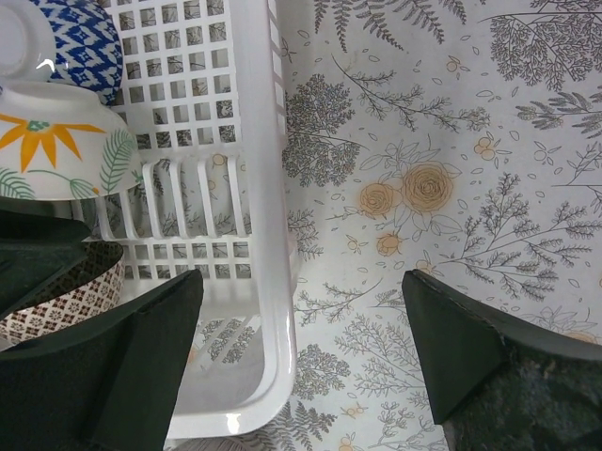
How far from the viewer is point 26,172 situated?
22.4cm

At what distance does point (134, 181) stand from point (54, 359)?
0.745 ft

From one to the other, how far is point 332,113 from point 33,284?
0.242 meters

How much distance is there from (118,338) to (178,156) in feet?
0.833

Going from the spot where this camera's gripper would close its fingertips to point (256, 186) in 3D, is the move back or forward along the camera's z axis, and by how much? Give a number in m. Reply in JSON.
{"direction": "forward", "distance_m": 0.022}

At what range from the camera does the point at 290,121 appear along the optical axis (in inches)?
12.13

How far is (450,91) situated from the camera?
281mm

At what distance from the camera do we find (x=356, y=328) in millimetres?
332

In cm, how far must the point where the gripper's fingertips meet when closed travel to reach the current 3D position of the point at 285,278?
3.1

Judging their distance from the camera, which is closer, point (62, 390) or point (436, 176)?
point (62, 390)

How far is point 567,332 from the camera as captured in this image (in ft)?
0.973

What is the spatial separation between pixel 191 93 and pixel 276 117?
0.175 metres

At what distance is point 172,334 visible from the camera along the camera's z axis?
0.116m

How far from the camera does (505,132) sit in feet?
0.913

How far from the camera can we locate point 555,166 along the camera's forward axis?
276 mm

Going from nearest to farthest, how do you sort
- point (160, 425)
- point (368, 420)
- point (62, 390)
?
point (62, 390) < point (160, 425) < point (368, 420)

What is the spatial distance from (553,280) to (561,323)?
3.8 centimetres

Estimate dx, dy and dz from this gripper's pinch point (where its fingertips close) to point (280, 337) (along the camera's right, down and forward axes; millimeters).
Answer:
(-11, 36, 36)

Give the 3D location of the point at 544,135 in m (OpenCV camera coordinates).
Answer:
(0.180, -0.071, 0.274)

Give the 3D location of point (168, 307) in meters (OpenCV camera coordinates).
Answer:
(-0.042, 0.024, 0.115)

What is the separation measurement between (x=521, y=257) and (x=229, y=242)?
0.799 ft

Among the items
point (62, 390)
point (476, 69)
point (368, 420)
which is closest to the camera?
point (62, 390)

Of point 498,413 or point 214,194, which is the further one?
point 214,194

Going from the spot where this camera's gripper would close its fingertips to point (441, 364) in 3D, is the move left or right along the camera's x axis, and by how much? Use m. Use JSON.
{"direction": "right", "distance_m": 0.042}

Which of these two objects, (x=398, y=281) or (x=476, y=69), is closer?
(x=476, y=69)

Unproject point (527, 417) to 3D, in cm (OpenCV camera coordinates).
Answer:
(4.2, 3.5, 6.8)

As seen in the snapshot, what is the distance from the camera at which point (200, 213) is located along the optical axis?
1.103ft
